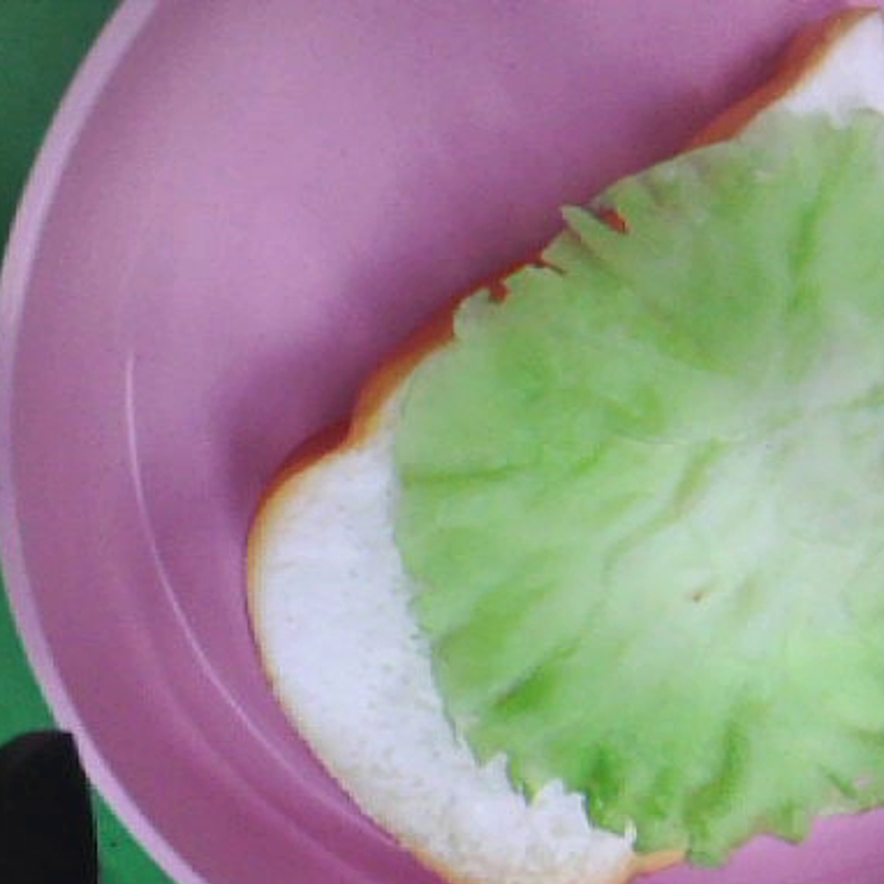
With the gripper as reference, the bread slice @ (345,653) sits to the left.
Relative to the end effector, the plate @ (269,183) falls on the left.
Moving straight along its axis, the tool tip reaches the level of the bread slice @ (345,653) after 56 millimetres.
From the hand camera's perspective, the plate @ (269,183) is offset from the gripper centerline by 57 millimetres up.
